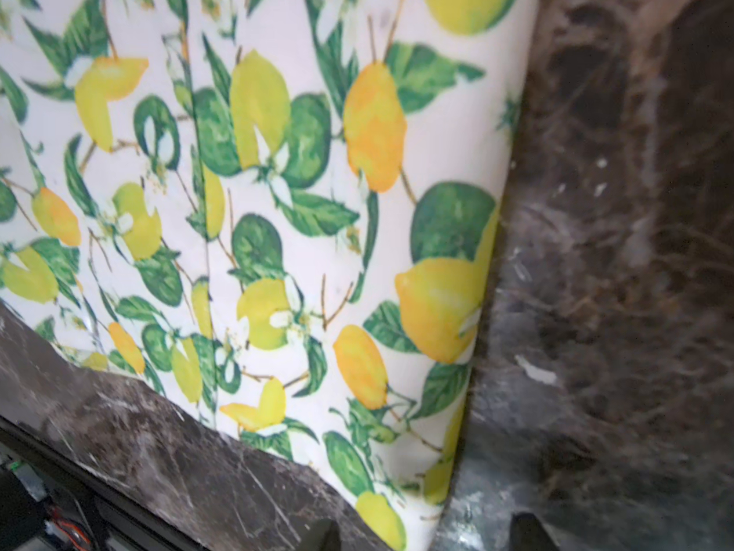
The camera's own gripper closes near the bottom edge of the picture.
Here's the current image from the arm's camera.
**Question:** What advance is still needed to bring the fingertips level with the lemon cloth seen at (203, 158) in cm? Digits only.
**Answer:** 5.8

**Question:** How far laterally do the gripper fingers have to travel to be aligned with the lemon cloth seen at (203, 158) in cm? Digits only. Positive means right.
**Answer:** -6.6

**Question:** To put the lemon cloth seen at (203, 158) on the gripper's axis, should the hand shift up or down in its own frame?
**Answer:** up

